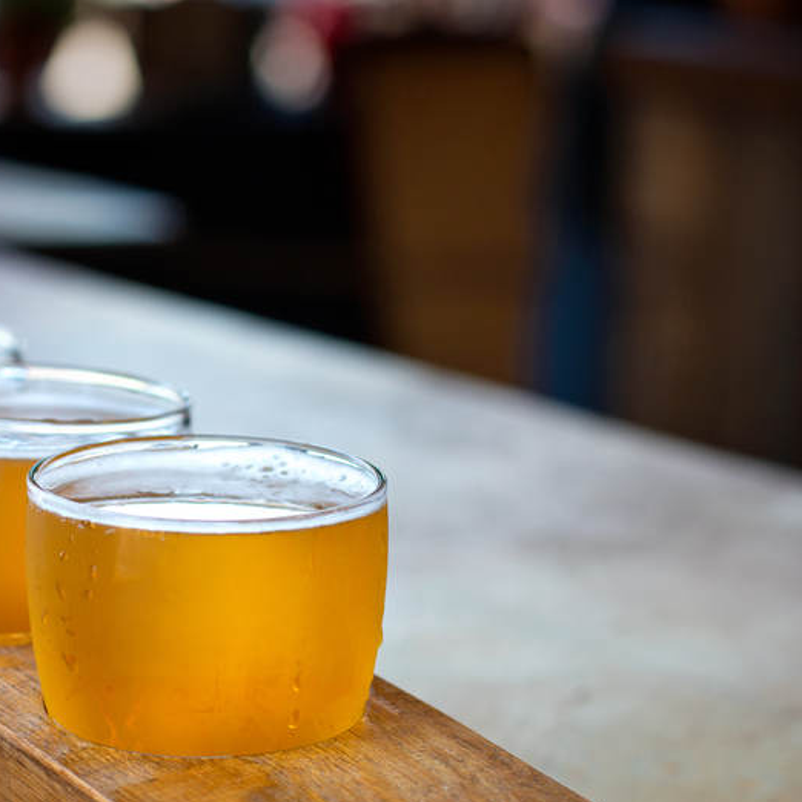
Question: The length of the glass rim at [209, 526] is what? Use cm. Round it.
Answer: 6 centimeters

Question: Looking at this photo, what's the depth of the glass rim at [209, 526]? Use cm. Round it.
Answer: 48 centimeters

